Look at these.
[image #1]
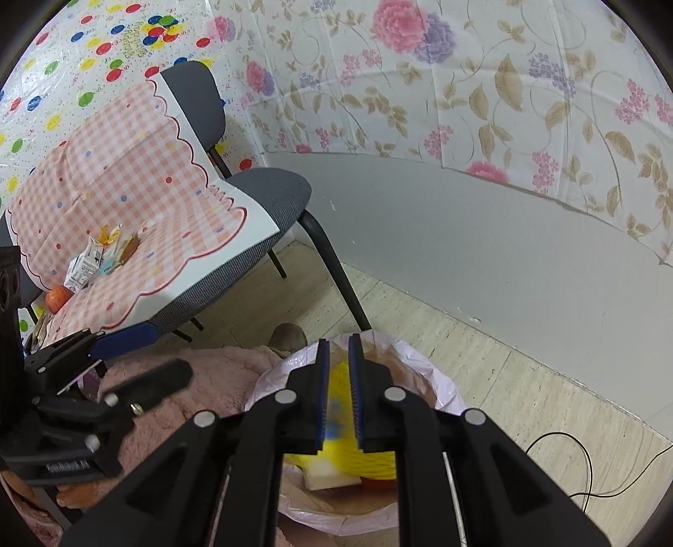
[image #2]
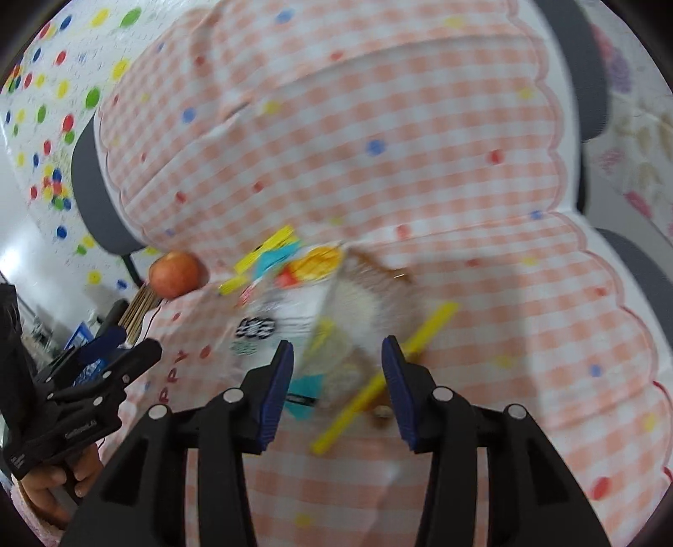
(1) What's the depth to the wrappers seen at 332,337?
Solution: around 6 inches
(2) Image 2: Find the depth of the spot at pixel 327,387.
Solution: around 6 inches
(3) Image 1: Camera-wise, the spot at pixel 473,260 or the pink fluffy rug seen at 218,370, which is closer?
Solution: the pink fluffy rug seen at 218,370
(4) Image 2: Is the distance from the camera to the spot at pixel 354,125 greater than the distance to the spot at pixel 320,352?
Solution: yep
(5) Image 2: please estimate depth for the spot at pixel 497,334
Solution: around 6 inches
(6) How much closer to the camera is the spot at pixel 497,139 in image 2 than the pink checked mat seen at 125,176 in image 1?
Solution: 9 inches
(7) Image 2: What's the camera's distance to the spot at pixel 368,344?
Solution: around 6 inches
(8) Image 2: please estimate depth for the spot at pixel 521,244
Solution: around 8 inches
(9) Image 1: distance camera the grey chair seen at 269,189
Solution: around 13 inches
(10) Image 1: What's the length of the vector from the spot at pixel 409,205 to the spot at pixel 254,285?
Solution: around 26 inches
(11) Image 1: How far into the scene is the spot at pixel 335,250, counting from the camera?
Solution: around 35 inches
